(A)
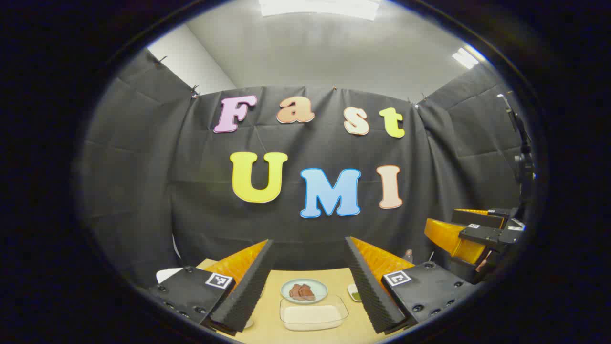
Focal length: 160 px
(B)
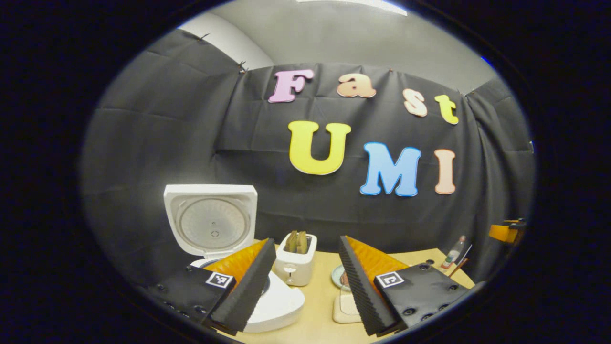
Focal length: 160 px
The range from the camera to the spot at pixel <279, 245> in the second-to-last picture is 82.4 centimeters.
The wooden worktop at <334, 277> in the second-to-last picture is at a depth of 66.8 centimeters.
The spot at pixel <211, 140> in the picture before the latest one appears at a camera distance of 88.3 centimeters.
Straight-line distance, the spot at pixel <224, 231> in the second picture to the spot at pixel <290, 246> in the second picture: 26.1 centimeters.
